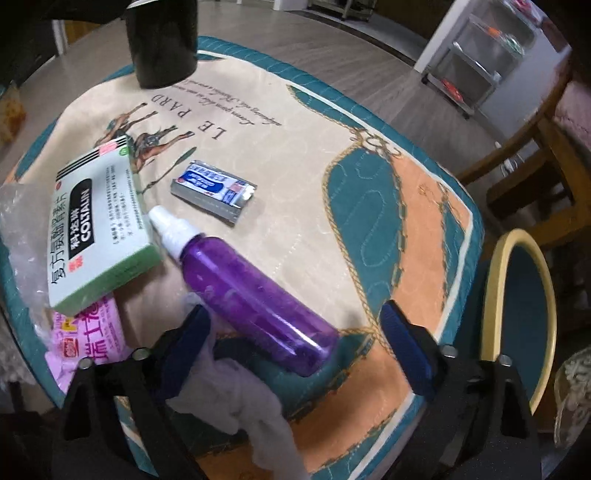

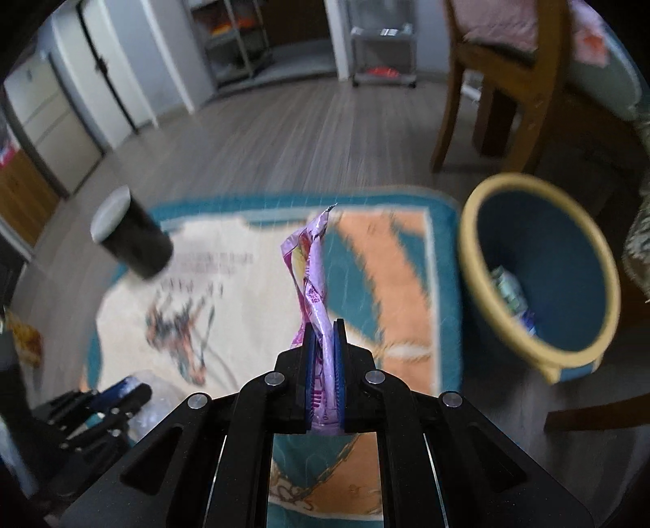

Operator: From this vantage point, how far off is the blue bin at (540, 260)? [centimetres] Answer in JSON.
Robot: {"answer_cm": 31.5}
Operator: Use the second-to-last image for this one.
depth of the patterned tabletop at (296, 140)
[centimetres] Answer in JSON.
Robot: {"answer_cm": 17.8}
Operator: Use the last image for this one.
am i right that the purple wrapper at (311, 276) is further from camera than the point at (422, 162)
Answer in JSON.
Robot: {"answer": false}
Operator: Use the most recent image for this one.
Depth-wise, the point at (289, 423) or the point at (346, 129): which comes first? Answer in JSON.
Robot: {"answer": "point at (289, 423)"}
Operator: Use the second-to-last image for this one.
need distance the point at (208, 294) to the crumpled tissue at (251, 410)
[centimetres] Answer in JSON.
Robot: {"answer_cm": 6.6}
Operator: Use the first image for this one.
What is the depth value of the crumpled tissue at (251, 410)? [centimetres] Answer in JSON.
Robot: {"answer_cm": 9.4}
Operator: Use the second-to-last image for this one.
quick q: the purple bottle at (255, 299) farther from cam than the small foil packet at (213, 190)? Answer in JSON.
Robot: {"answer": false}
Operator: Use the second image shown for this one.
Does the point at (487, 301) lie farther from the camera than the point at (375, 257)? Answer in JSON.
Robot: {"answer": false}
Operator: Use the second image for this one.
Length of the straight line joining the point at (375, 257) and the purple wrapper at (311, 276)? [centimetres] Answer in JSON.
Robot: {"answer_cm": 15.3}
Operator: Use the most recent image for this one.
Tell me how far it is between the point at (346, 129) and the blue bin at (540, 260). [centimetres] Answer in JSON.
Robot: {"answer_cm": 78.6}
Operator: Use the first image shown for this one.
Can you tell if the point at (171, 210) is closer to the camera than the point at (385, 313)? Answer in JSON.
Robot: {"answer": false}
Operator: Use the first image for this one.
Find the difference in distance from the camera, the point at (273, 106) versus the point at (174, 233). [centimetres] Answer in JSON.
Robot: {"answer_cm": 7.9}
